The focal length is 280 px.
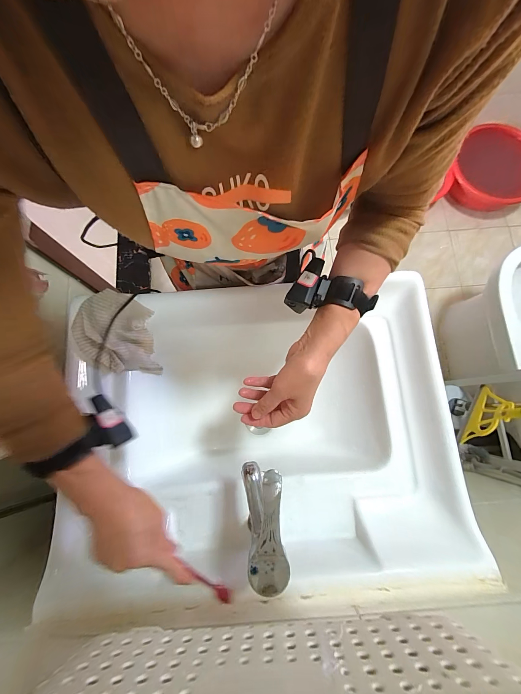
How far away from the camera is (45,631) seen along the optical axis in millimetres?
337

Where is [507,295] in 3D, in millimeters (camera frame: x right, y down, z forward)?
(826, -174, 940)

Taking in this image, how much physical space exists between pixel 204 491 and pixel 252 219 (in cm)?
42.1

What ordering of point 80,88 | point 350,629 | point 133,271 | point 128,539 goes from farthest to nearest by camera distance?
point 133,271 → point 128,539 → point 350,629 → point 80,88

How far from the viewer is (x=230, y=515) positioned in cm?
45.1

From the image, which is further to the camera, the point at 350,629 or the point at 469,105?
the point at 469,105

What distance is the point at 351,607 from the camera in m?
0.351

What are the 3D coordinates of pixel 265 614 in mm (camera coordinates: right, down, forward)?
(6, 336, 349)

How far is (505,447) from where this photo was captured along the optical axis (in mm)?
933

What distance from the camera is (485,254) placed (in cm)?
139.7

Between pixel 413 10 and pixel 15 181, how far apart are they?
230 mm

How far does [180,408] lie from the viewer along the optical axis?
0.575 m

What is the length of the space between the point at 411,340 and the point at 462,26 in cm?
41.9

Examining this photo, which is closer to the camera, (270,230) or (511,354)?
(270,230)

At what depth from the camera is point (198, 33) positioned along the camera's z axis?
128 mm

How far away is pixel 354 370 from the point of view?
1.828ft

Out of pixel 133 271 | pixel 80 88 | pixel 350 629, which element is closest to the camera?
pixel 80 88

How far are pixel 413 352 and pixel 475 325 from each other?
3.544 feet

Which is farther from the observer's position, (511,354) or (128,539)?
(511,354)

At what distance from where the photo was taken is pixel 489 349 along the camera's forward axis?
1198 millimetres

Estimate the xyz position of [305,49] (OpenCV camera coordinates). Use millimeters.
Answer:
(21, -144, 135)

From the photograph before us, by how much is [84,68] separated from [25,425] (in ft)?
0.952

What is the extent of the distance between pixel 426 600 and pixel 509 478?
0.641 m
